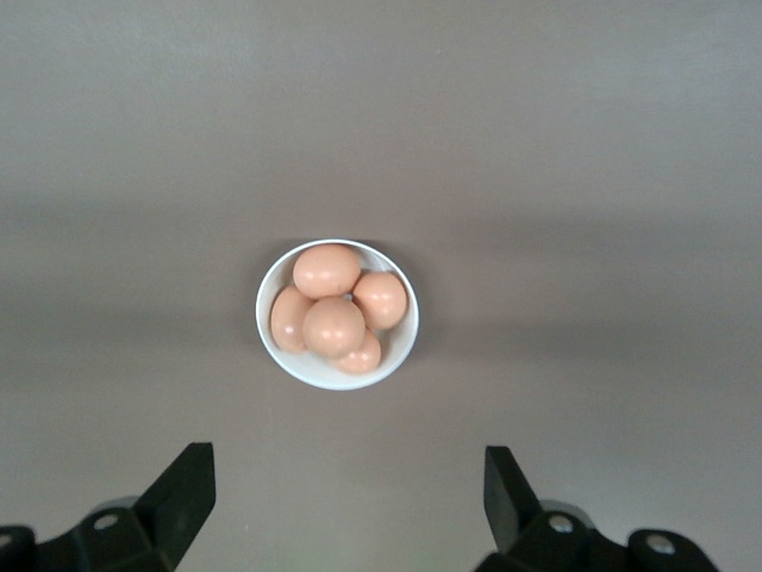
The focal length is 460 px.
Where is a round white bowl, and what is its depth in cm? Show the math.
Pixel: (307, 368)
Opposite edges: (256, 315), (418, 315)
Apparent size = 418 − 256 = 162 px
Physical size ≈ 12.1 cm
Distance from the camera = focal length × physical size ÷ apparent size = 460 × 12.1 ÷ 162 = 34.4 cm
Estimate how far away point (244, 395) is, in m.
0.416
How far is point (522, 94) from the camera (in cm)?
32.9
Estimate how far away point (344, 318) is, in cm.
31.1
